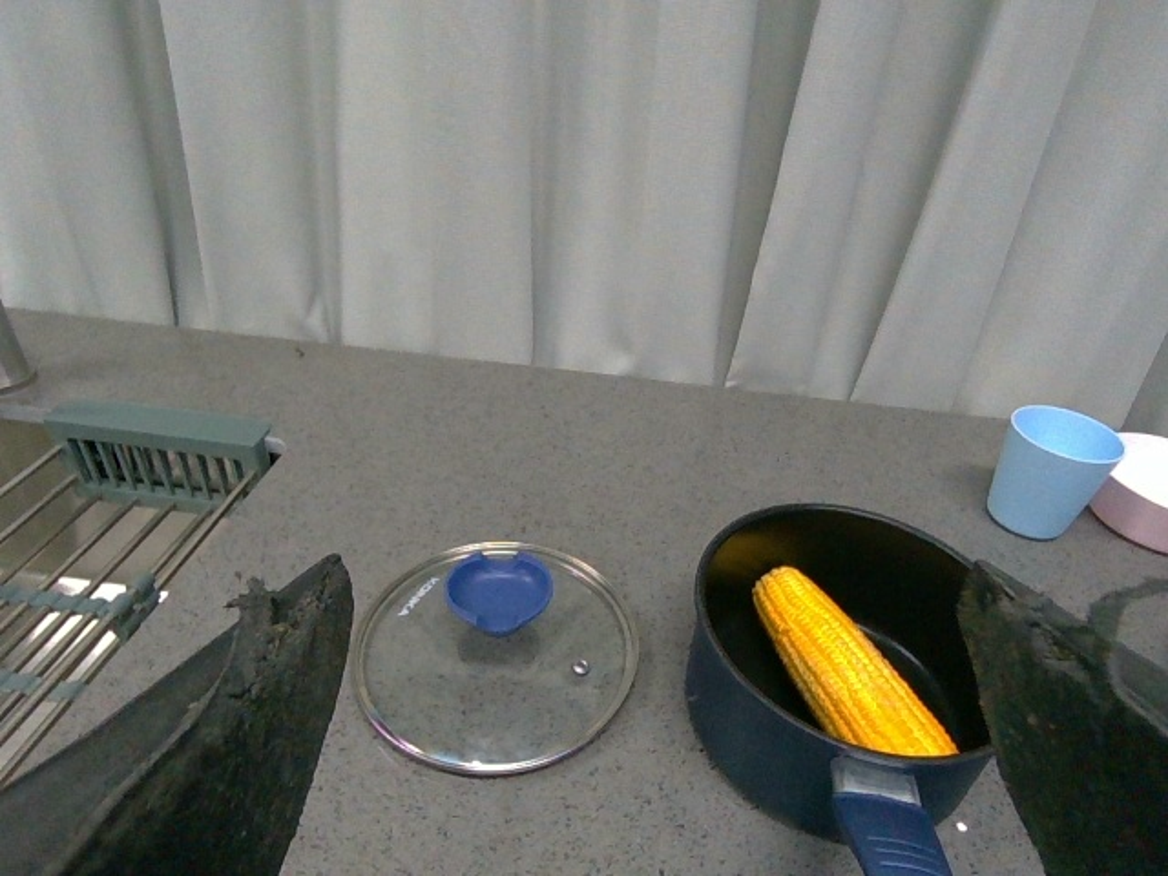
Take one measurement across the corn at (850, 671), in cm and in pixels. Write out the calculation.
Physical size: about 4.5 cm
Edge pixels: (811, 705), (876, 650)
Apparent size = sqrt((876 - 811)^2 + (705 - 650)^2) = 85 px
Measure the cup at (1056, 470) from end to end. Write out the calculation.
Physical size: about 10.5 cm
Edge pixels: (1036, 539), (1074, 412)
Apparent size = sqrt((1074 - 1036)^2 + (539 - 412)^2) = 133 px
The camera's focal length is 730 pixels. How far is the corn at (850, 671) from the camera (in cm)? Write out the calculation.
Distance from the camera = focal length * physical size / apparent size = 730 * 4.5 / 85 = 38.6 cm
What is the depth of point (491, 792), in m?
0.37
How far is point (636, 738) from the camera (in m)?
0.40
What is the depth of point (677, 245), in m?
0.66
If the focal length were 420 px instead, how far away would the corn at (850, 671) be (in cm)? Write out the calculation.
Distance from the camera = focal length * physical size / apparent size = 420 * 4.5 / 85 = 22.2 cm
